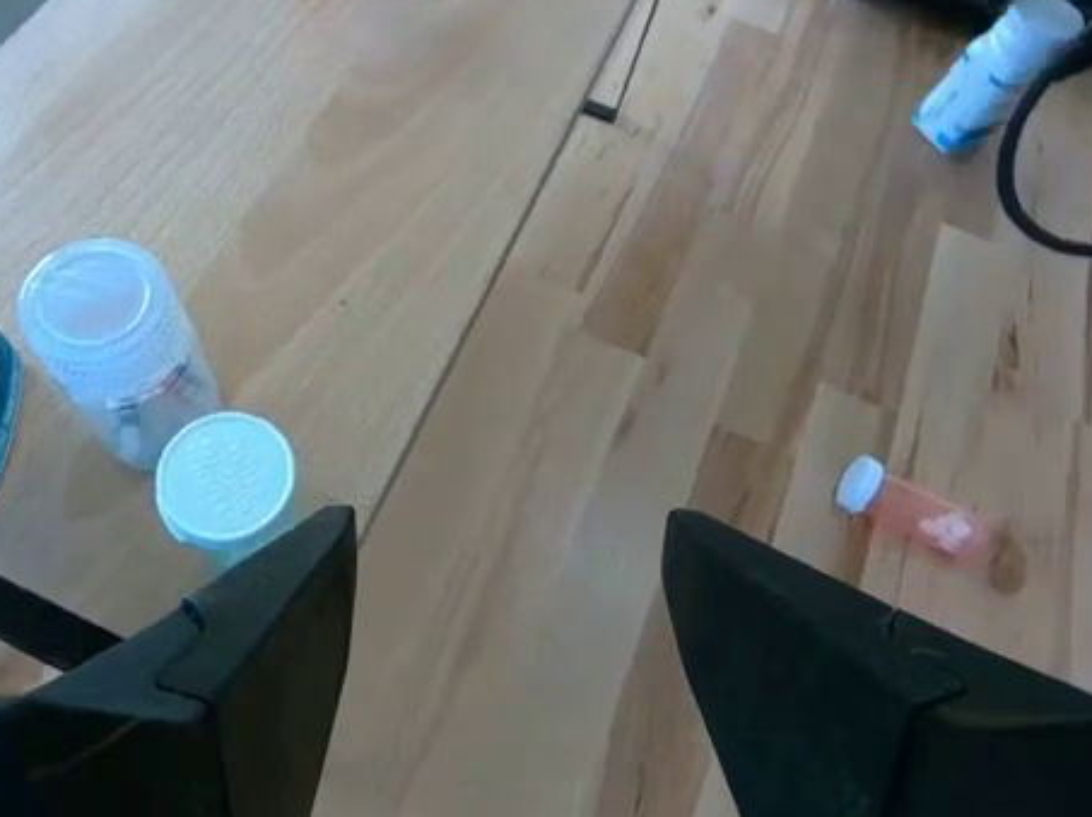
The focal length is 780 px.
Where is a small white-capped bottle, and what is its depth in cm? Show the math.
Position in the image: (965, 107)
Opposite edges: (970, 47), (1020, 89)
Size in the image = √((1020 − 970)² + (89 − 47)²) = 65 px
Real size ≈ 3.7 cm
Depth = focal length × real size ÷ size in the image = 780 × 3.7 ÷ 65 = 44.4 cm
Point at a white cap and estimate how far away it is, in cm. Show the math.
Position in the image: (225, 478)
Opposite edges: (165, 525), (288, 443)
Size in the image = √((288 − 165)² + (525 − 443)²) = 148 px
Real size ≈ 2.7 cm
Depth = focal length × real size ÷ size in the image = 780 × 2.7 ÷ 148 = 14.2 cm
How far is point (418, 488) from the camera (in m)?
0.368
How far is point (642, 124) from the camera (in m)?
0.482
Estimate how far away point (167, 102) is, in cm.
26.7
